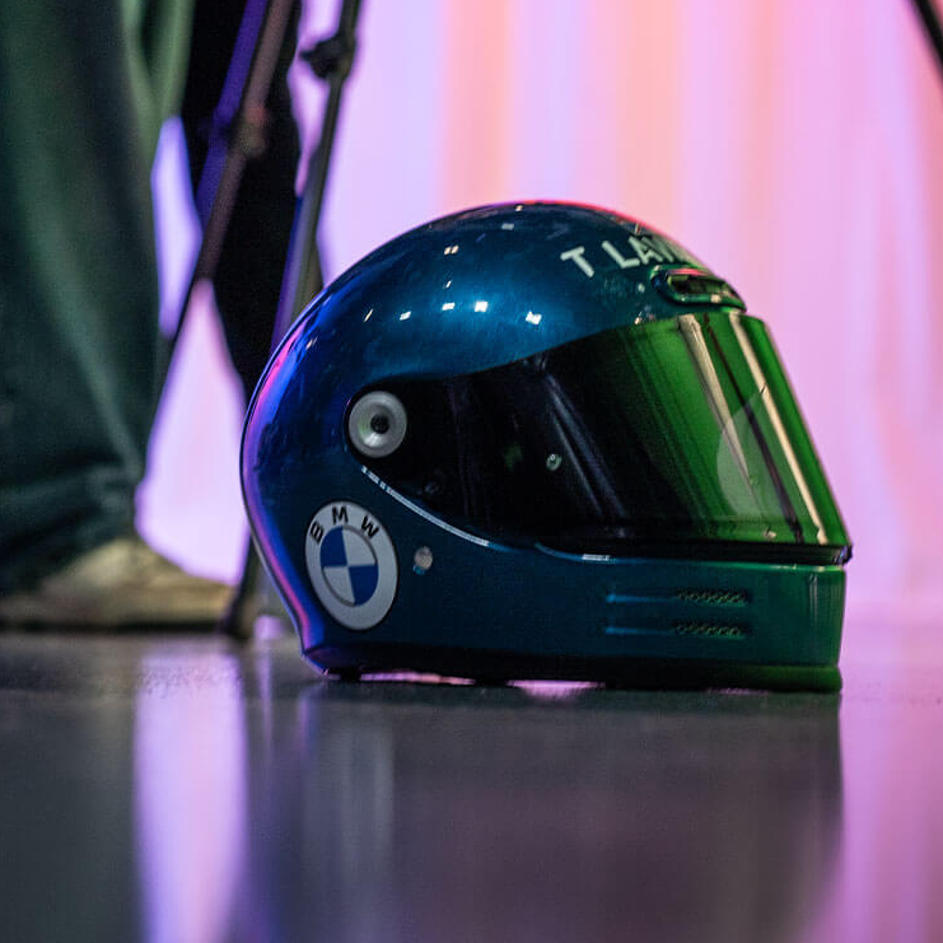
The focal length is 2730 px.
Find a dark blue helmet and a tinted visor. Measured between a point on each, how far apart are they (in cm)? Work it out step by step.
Dark blue helmet: pixel (546, 466), depth ~ 142.9 cm
Tinted visor: pixel (622, 449), depth ~ 142.0 cm
Offset in the image plane ~ 4.0 cm
Depth offset = 142.9 - 142.0 = 0.9 cm
Straight-line distance = sqrt(offset in the image plane**2 + depth offset**2) = sqrt(4.0**2 + 0.9**2) = 4.1 cm
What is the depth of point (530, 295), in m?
1.45
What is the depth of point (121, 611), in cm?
208.6
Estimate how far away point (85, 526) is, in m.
2.15
